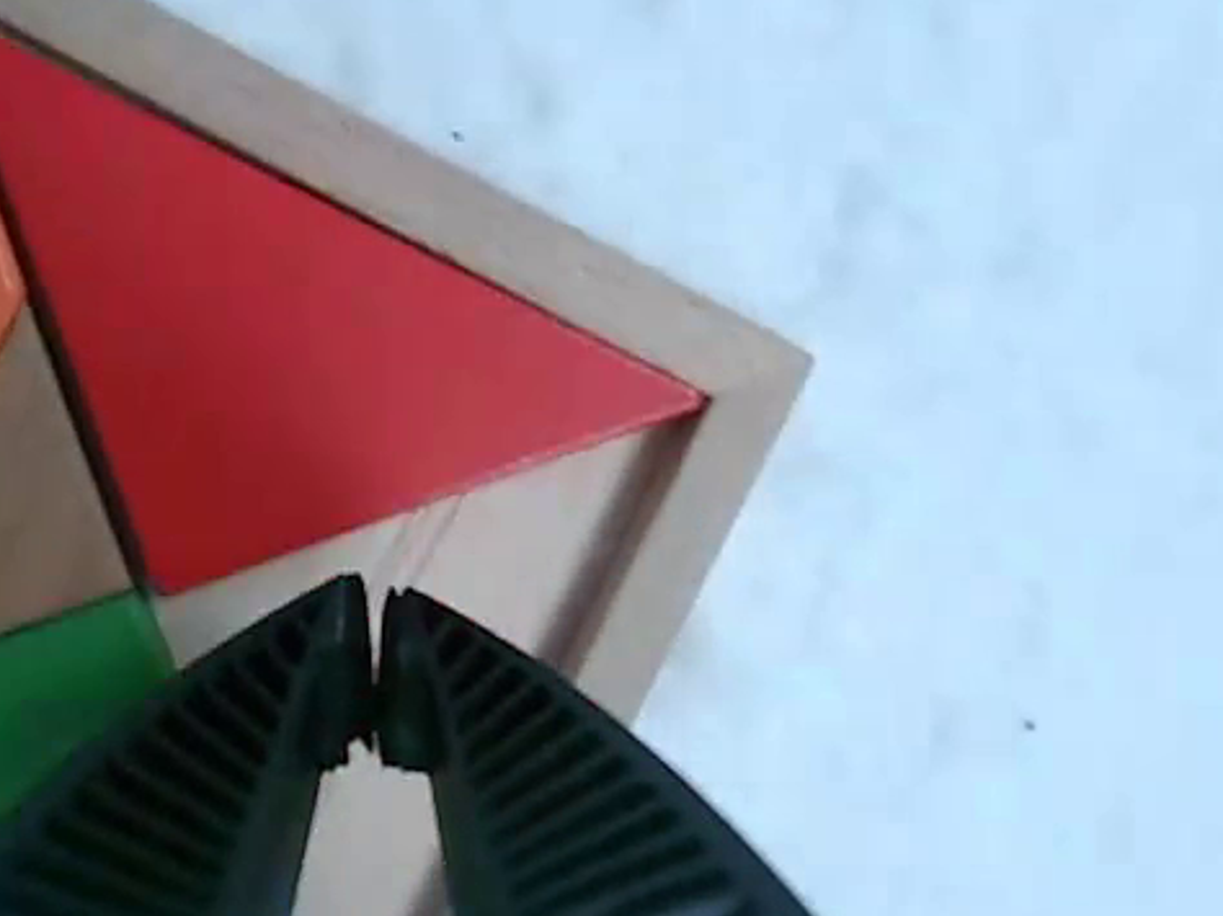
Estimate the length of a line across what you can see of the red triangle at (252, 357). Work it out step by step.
Real size ≈ 5.3 cm
Opposite edges: (145, 569), (331, 204)
Size in the image = sqrt((331 - 145)^2 + (569 - 204)^2) = 410 px
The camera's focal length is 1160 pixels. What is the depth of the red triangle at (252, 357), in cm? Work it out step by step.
Distance from the camera = focal length * real size / size in the image = 1160 * 5.3 / 410 = 15.0 cm
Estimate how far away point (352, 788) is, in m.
0.156
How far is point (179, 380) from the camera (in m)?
0.149
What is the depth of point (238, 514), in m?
0.151
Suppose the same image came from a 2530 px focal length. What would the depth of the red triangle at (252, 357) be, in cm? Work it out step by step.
Distance from the camera = focal length * real size / size in the image = 2530 * 5.3 / 410 = 32.7 cm
